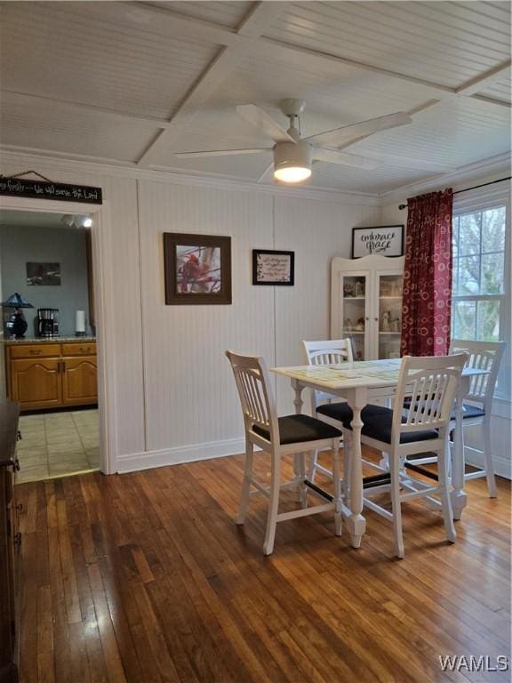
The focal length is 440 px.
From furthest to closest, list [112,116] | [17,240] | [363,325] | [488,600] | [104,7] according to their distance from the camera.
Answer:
[17,240] > [363,325] > [112,116] > [488,600] > [104,7]

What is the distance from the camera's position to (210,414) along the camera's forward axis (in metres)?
3.81

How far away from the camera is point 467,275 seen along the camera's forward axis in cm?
363

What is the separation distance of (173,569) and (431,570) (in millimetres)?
1252

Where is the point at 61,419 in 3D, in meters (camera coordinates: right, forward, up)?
(-2.28, 5.21, -0.91)

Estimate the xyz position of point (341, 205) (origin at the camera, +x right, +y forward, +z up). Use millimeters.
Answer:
(829, 4285, 1310)

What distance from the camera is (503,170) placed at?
3258 mm

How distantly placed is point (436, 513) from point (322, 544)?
2.74 feet

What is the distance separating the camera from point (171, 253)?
3555 millimetres

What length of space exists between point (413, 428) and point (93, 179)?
277 cm

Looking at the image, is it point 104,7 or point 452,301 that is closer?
point 104,7

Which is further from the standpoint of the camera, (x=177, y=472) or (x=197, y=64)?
(x=177, y=472)

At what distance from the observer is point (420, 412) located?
236 centimetres

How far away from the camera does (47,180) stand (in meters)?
3.12

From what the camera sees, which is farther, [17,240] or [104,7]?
[17,240]

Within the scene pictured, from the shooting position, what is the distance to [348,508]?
8.40 feet

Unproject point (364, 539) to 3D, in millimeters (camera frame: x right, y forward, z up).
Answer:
(596, 2445, -1091)

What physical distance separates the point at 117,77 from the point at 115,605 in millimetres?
2350

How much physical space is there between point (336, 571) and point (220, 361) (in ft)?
6.69

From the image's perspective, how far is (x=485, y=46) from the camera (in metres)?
1.82

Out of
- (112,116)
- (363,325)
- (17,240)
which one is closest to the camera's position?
(112,116)

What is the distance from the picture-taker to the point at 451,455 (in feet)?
10.9

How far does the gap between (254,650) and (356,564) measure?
76 centimetres
